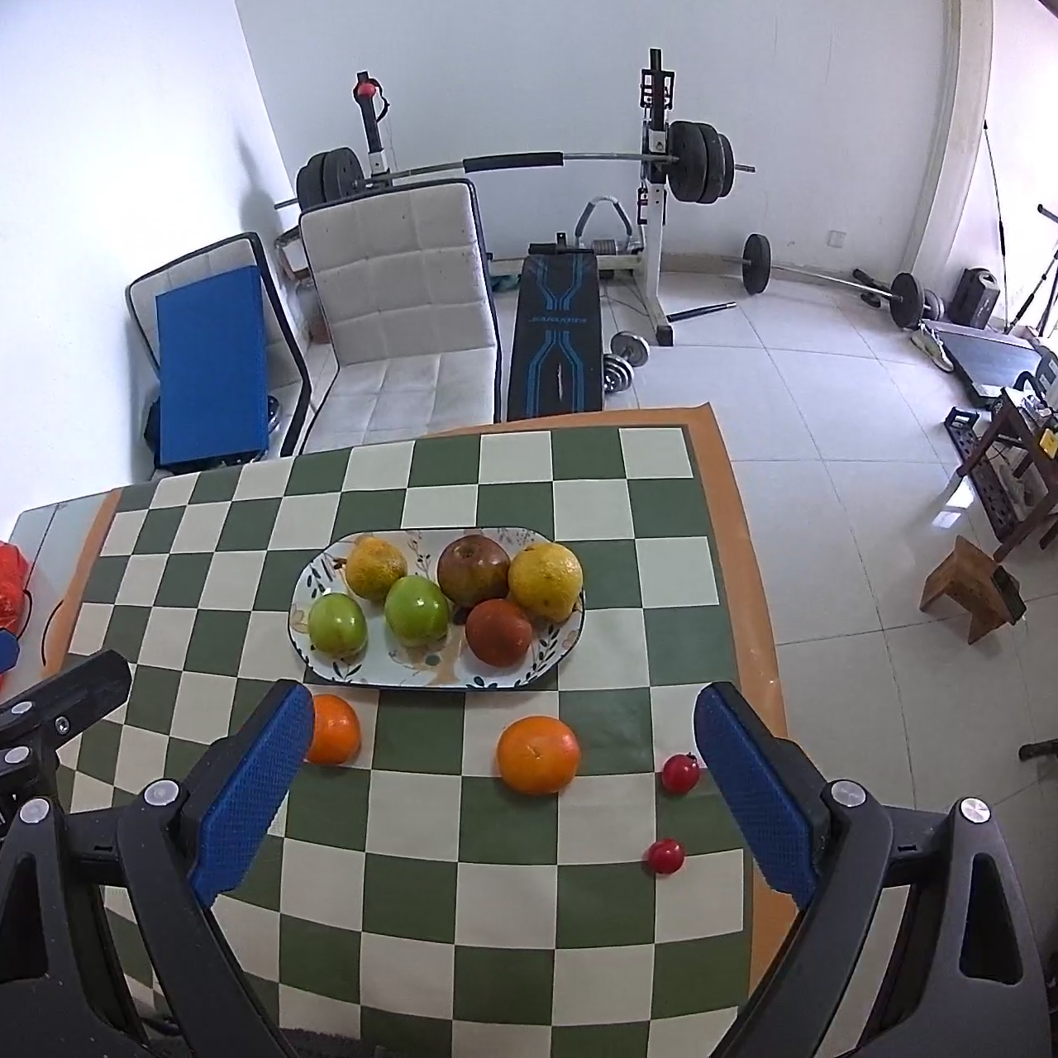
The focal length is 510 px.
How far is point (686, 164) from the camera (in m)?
1.26
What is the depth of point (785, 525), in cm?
128.0
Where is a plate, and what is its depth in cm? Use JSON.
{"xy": [388, 664], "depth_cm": 43.9}
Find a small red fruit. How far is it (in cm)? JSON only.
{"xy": [682, 769], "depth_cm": 35.3}
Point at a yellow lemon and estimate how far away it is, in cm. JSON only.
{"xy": [545, 570], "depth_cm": 40.0}
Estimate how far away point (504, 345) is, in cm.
169.3
